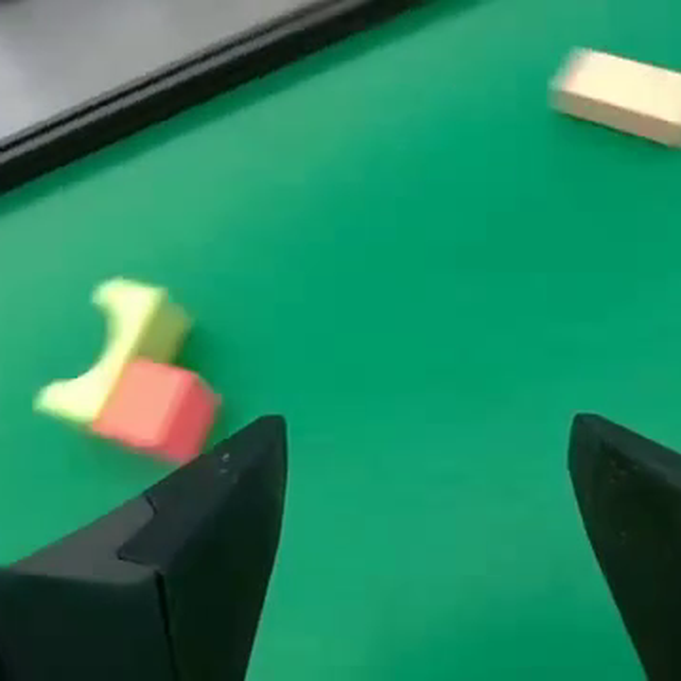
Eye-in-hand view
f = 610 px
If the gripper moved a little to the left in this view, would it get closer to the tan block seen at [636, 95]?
No
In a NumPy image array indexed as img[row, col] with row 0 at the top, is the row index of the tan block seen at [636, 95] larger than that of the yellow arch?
No
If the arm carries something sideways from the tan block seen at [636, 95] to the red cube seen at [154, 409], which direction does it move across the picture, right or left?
Left
